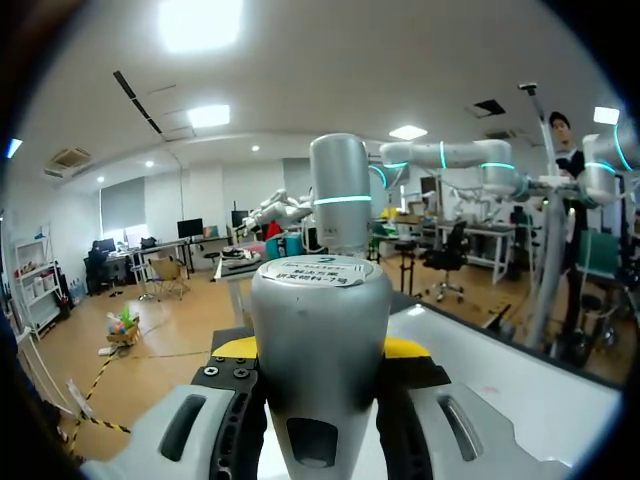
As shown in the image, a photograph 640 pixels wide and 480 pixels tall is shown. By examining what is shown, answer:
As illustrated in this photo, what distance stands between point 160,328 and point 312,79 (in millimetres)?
3429

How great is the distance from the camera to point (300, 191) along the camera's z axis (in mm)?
5151

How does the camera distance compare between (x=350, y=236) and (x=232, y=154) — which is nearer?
(x=350, y=236)

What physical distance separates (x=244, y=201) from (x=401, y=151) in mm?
4554

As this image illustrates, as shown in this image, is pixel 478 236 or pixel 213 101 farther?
pixel 478 236

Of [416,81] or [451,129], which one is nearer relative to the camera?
[416,81]

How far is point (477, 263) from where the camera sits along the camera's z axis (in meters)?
2.99

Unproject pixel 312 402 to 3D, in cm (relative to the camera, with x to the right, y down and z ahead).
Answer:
(-0.5, 5.8, 6.4)

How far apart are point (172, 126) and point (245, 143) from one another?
5.107ft

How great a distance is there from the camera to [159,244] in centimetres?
370.2

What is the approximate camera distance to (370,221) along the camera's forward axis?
1.140 feet

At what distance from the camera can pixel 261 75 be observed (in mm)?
1679

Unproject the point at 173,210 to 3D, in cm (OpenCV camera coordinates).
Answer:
(-345.4, -84.5, 387.6)

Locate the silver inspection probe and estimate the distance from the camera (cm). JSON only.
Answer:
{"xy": [320, 299], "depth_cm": 6.1}

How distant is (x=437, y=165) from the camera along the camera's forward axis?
0.61m

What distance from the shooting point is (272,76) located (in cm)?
174.3

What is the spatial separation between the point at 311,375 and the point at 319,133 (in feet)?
13.94

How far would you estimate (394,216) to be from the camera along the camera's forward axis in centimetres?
455.9
